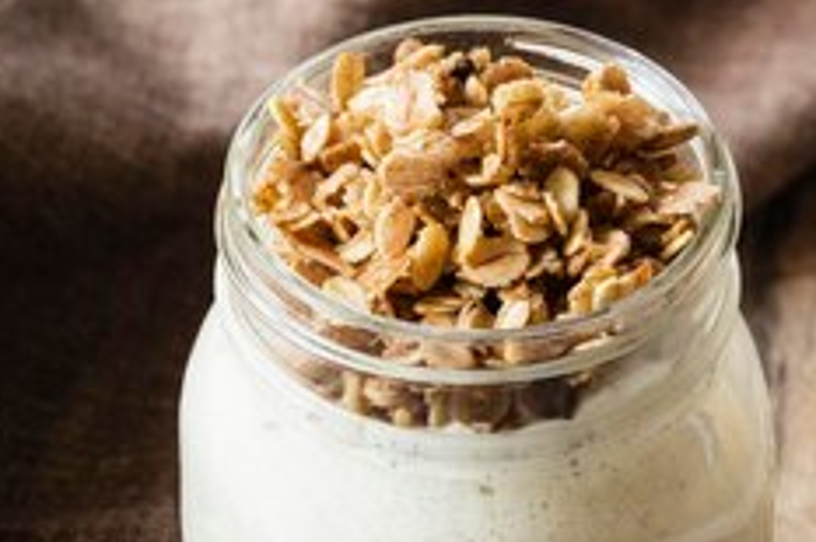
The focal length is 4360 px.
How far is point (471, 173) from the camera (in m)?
0.568
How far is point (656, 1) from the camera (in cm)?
77.0
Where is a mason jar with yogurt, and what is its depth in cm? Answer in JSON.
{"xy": [478, 508], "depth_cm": 56.5}
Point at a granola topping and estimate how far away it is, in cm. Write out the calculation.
Position in the image: (478, 190)
Edge pixels: (257, 180), (716, 201)
Span in pixels = sqrt((716 - 257)**2 + (201 - 180)**2) = 459 px
Physical span ~ 6.0 cm
Depth = focal length * physical span / span in pixels = 4360 * 6.0 / 459 = 57.0 cm
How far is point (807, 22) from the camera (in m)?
0.770
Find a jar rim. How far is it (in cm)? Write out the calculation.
Position in the image: (485, 347)
Edge pixels: (218, 257), (737, 180)
Span in pixels = sqrt((737 - 218)**2 + (257 - 180)**2) = 525 px
Physical span ~ 6.8 cm
Depth = focal length * physical span / span in pixels = 4360 * 6.8 / 525 = 56.5 cm
